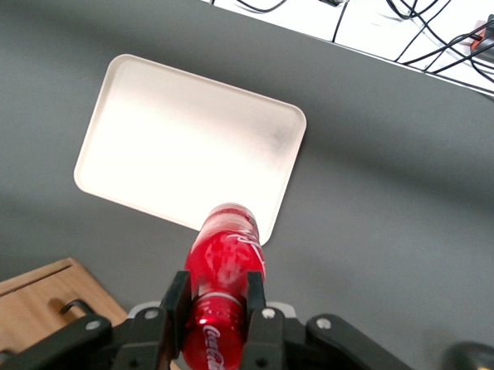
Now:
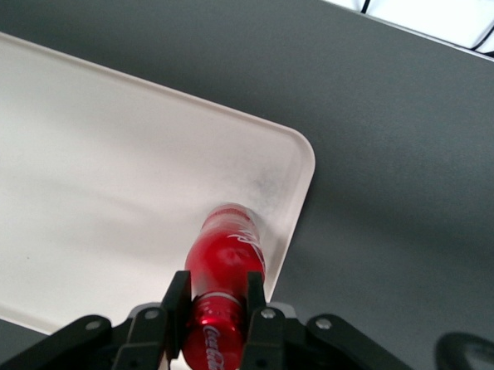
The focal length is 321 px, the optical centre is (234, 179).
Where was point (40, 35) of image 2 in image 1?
[156, 57]
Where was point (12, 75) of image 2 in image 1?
[141, 79]
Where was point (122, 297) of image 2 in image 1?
[201, 199]
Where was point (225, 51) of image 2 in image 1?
[257, 64]
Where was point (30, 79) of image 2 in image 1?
[151, 80]
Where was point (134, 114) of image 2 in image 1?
[208, 99]
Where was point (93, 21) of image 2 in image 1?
[185, 49]
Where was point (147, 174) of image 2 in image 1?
[214, 131]
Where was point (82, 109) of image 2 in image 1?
[179, 97]
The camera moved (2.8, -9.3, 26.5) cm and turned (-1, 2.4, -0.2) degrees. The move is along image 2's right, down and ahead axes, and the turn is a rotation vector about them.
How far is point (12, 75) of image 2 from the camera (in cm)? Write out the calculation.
Same point in image 1: (141, 79)
Lens distortion: small
Without the rotation = (141, 79) rotated by (1, -2.4, 0.2) degrees = (126, 71)
Parallax in x = 126 - 12 = 114 px
Pixels from centre = 126 - 234 = -108 px
Depth = (focal length * move right - pixels from centre * move ahead) / parallax = (321 * 2.8 - (-108) * 26.5) / 114 = (898.8 - (-2862)) / 114 = 3760.8 / 114 = 33.0 cm
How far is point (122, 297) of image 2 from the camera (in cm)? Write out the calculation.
Same point in image 1: (201, 199)
Lens distortion: small
Without the rotation = (201, 199) rotated by (1, -2.4, 0.2) degrees = (187, 193)
Parallax in y = 193 - 297 = -104 px
Pixels from centre = 193 - 179 = 14 px
Depth = (focal length * move down - pixels from centre * move ahead) / parallax = (321 * (-9.3) - 14 * 26.5) / (-104) = (-2985.3 - 371) / (-104) = -3356.3 / (-104) = 32.3 cm
